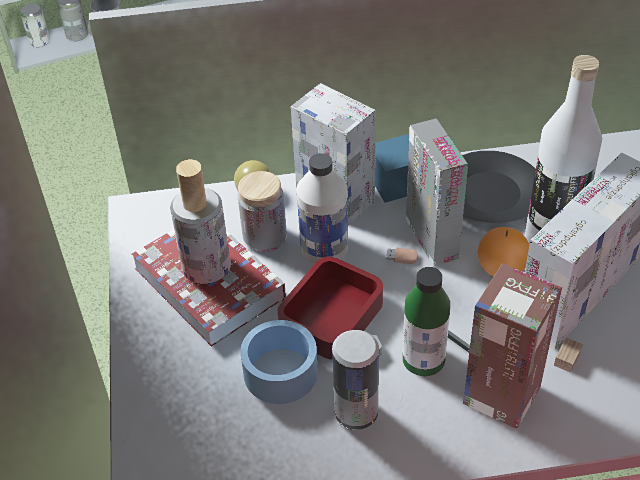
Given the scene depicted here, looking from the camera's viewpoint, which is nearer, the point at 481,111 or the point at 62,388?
the point at 62,388

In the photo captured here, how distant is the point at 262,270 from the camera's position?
4.439 feet

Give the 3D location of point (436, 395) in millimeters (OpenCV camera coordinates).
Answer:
(144, 192, 1243)

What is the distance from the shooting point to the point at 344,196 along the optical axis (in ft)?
4.35

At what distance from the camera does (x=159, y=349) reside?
51.41 inches

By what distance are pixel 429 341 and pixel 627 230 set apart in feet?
0.97

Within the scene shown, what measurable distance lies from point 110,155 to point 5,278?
5.483 ft

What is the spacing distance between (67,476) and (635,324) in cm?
79.9

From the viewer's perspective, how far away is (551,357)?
4.189ft

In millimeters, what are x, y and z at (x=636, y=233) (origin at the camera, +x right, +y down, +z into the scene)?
(411, -8, 1309)

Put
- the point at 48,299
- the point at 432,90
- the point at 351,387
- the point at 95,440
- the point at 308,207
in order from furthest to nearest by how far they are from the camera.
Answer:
the point at 432,90, the point at 95,440, the point at 48,299, the point at 308,207, the point at 351,387

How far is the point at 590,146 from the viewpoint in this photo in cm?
125.9

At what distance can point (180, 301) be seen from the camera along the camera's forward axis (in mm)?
1320

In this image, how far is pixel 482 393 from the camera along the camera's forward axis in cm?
119.6

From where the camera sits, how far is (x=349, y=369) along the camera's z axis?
1.12m

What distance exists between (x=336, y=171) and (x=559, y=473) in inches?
19.45

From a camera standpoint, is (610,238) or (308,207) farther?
(308,207)
